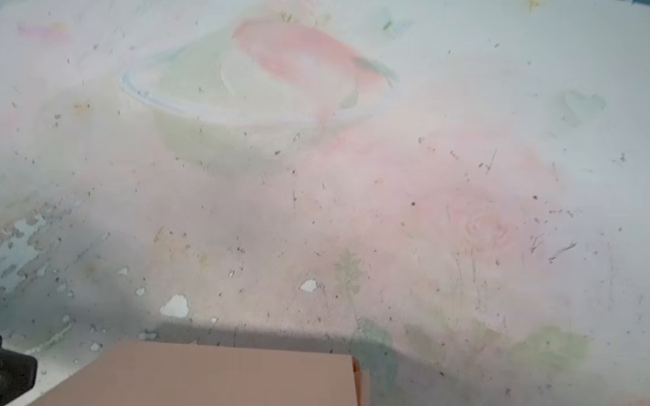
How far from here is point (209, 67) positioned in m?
0.42

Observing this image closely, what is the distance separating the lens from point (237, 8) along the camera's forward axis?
1.535 feet

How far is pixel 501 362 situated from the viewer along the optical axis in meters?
0.26

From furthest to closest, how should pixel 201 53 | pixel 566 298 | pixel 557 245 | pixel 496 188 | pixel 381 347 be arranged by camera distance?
pixel 201 53 > pixel 496 188 > pixel 557 245 > pixel 566 298 > pixel 381 347

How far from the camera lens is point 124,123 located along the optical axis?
1.232 feet

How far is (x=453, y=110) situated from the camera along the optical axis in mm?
383

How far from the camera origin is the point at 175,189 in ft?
1.09

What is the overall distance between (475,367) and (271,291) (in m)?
0.15

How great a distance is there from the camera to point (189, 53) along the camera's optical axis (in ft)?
1.40

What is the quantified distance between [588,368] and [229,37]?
0.43 m

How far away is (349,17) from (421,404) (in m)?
0.38

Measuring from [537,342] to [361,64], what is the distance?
0.28 m

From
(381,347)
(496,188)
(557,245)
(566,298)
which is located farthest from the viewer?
(496,188)

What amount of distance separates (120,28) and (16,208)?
0.23 metres

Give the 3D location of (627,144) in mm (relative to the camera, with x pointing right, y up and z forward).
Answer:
(252, 42, 362)

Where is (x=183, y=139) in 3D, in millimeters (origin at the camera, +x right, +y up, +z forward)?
(-133, 53, 364)

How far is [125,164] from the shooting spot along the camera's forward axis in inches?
13.69

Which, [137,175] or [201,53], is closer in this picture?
[137,175]

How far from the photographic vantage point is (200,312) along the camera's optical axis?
0.894 ft

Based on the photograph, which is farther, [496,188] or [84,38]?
[84,38]

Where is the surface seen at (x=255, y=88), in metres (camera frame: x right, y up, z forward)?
(-0.070, 0.102, 0.399)

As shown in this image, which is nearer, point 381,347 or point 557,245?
point 381,347

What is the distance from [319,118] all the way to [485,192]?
15.7cm
